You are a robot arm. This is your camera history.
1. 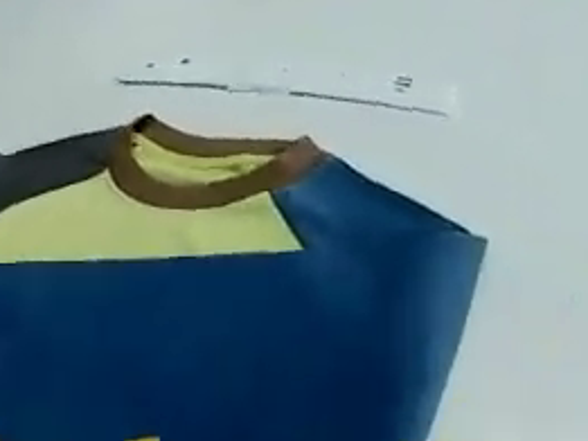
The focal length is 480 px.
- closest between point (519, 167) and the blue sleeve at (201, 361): the blue sleeve at (201, 361)
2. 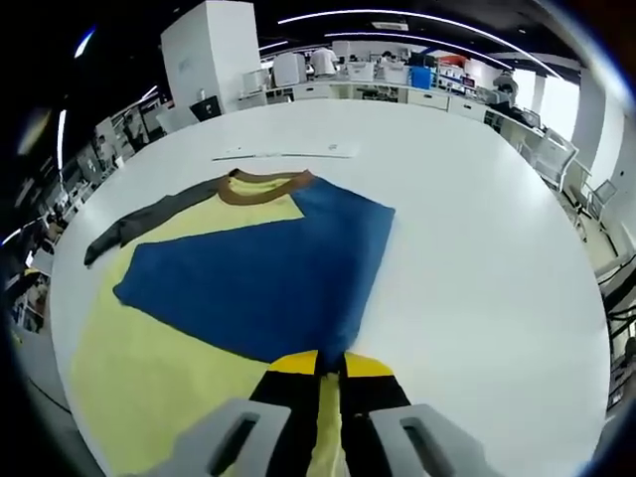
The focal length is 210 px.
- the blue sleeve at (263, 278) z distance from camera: 15 cm
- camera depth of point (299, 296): 14 cm
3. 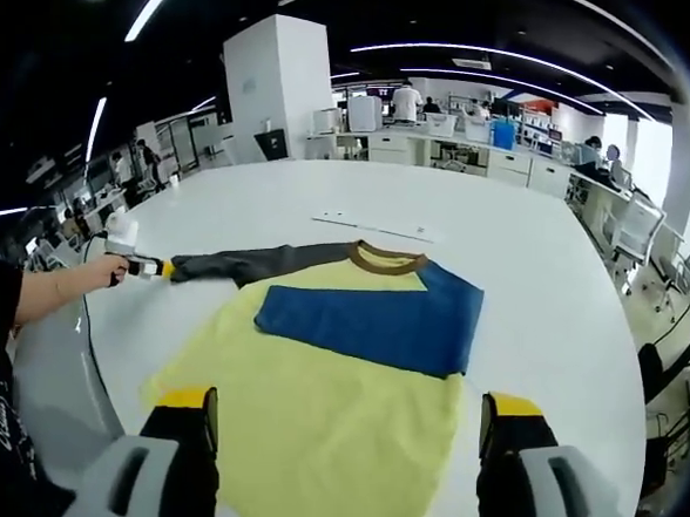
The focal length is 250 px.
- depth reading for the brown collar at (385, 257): 42 cm
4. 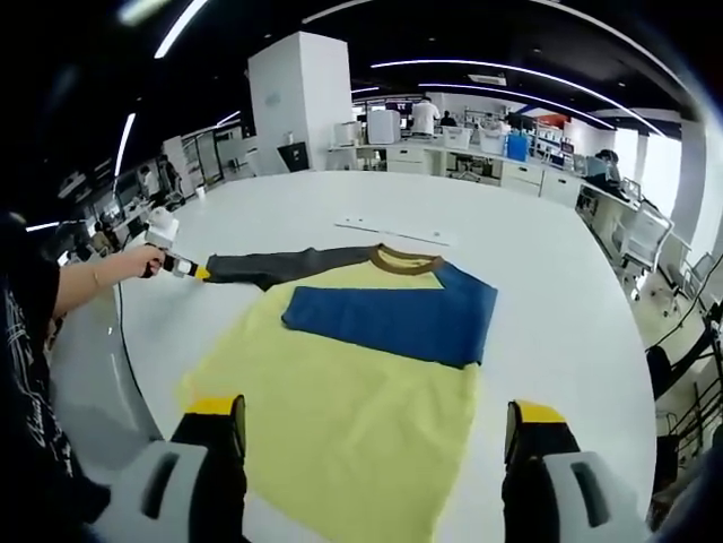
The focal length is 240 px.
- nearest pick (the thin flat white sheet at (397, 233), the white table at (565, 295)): the white table
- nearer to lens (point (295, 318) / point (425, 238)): point (295, 318)
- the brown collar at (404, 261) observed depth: 43 cm
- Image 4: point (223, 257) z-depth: 50 cm
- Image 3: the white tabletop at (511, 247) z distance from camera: 43 cm
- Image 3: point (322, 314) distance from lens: 32 cm
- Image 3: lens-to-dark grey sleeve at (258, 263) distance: 44 cm
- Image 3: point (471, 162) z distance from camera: 386 cm
